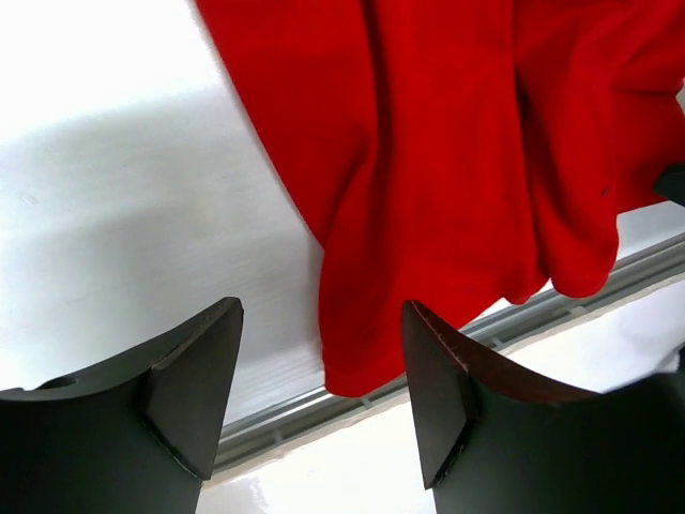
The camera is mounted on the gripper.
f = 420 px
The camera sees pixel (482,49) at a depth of 150 millimetres.
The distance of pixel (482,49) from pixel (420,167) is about 46 millimetres.
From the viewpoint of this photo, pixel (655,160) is 207 millimetres away.
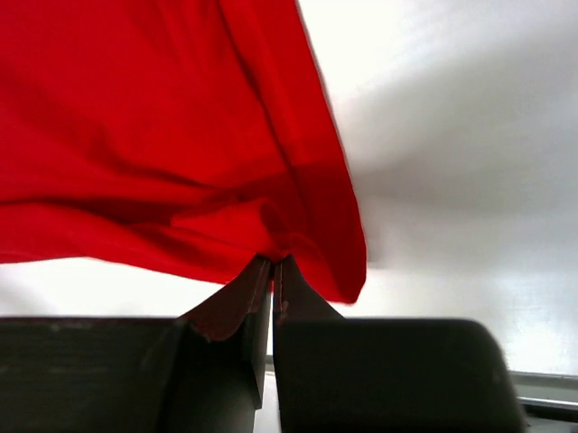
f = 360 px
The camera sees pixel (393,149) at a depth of 153 millimetres.
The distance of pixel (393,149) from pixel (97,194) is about 196 millimetres.
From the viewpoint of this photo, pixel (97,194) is 238 millimetres away.
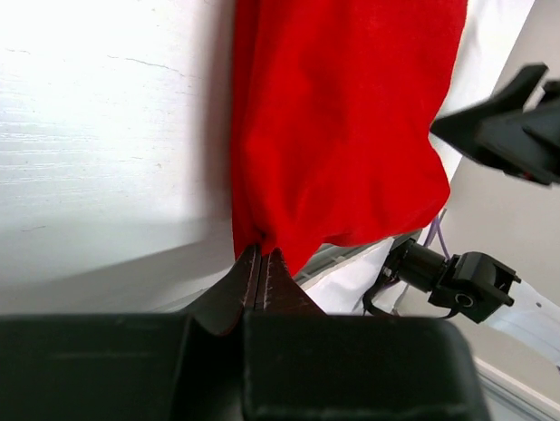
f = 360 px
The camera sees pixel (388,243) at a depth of 441 millimetres.
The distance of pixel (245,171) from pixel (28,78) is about 73 millimetres.
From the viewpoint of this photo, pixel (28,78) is 75 millimetres away.
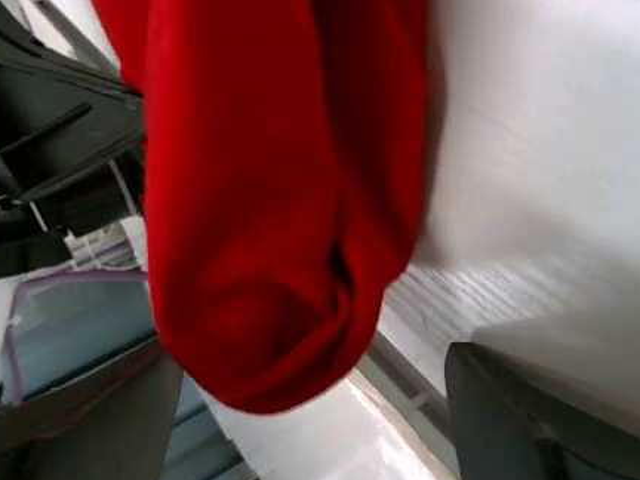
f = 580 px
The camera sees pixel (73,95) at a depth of 286 millimetres.
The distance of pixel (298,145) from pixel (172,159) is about 22 millimetres.
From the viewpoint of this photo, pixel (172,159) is 100 millimetres away.
